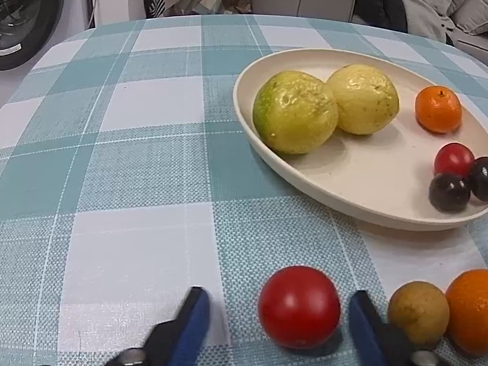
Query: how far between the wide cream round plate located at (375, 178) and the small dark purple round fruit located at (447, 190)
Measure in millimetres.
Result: The 3D distance between the wide cream round plate located at (375, 178) and the small dark purple round fruit located at (447, 190) comes to 45 mm.
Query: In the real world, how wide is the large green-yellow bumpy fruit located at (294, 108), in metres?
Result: From the image, the width of the large green-yellow bumpy fruit located at (294, 108) is estimated at 0.045 m.
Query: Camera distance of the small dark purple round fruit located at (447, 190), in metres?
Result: The depth of the small dark purple round fruit located at (447, 190) is 0.163 m.
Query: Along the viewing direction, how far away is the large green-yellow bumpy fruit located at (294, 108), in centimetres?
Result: The z-distance from the camera to the large green-yellow bumpy fruit located at (294, 108) is 15.4 cm.
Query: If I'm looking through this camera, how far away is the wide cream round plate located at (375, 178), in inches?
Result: The wide cream round plate located at (375, 178) appears at a camera distance of 7.3 in.
